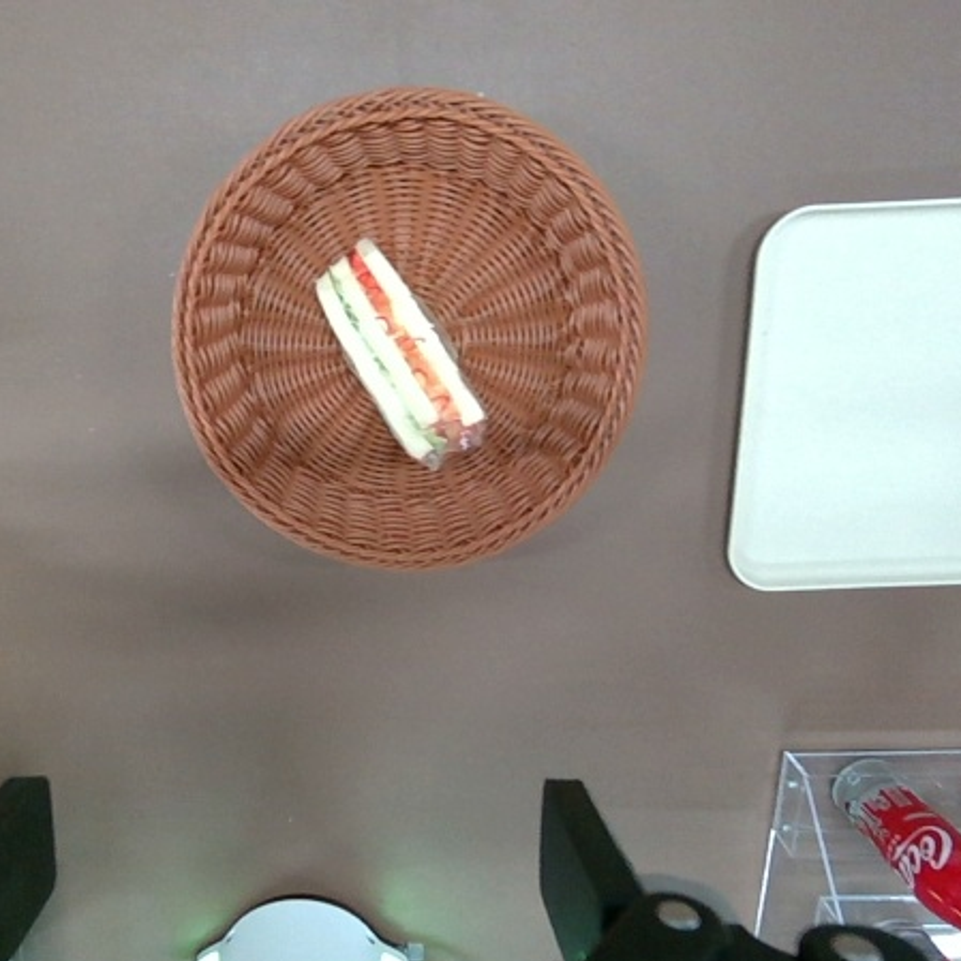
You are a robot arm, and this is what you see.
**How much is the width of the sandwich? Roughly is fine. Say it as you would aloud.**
forty-nine millimetres

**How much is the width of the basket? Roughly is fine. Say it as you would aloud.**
two hundred ninety millimetres

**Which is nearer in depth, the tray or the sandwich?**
the sandwich

